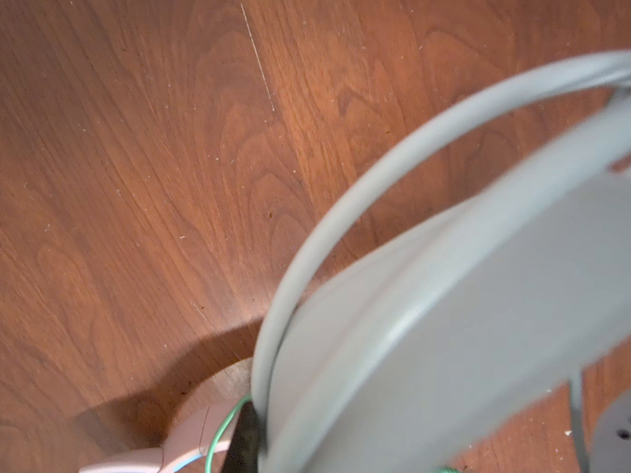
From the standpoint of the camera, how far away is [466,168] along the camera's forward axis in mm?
224

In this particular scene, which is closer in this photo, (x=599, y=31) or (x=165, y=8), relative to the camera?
(x=165, y=8)

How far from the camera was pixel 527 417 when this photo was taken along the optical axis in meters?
0.298

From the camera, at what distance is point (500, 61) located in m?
0.214

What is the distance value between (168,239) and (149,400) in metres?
0.107

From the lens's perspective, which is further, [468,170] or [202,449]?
[468,170]

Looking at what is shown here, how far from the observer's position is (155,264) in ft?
0.578

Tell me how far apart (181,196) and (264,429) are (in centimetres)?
13.4

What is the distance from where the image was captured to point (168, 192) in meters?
0.170

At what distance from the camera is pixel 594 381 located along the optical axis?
309mm

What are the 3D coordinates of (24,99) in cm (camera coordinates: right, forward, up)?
(-15.1, 13.8, 6.7)

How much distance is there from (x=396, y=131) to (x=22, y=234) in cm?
23.0

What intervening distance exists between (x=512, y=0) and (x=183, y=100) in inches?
8.04

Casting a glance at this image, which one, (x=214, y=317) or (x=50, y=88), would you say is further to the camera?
(x=214, y=317)

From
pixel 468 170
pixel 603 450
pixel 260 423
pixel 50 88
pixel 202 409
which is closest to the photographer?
pixel 260 423

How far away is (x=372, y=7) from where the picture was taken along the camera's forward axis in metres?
0.183

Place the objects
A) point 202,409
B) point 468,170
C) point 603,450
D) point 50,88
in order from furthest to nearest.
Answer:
point 468,170 > point 202,409 > point 603,450 > point 50,88

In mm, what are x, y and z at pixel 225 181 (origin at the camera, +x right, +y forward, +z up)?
(-55, 178, 31)

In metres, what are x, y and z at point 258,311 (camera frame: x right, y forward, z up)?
(-0.040, 0.203, -0.047)

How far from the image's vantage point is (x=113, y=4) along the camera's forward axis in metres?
0.143

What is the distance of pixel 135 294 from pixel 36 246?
60mm

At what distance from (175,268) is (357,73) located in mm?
155

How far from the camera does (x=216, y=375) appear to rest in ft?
0.669
